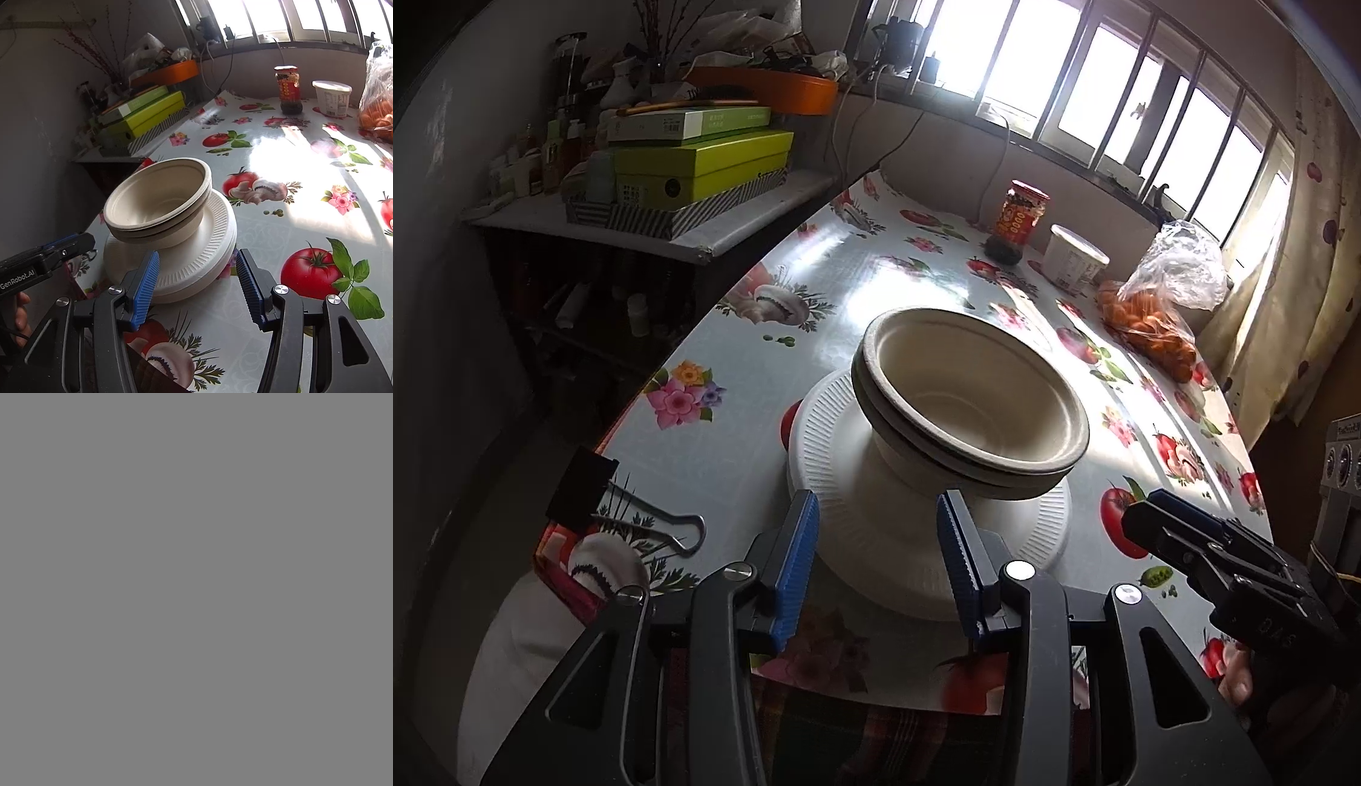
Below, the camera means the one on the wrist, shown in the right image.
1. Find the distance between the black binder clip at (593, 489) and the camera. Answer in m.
0.162
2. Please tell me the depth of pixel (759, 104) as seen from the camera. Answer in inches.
17.5
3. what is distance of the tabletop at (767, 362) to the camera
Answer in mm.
264
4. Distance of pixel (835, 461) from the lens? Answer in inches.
7.6
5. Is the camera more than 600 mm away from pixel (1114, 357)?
No
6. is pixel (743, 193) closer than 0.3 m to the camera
No
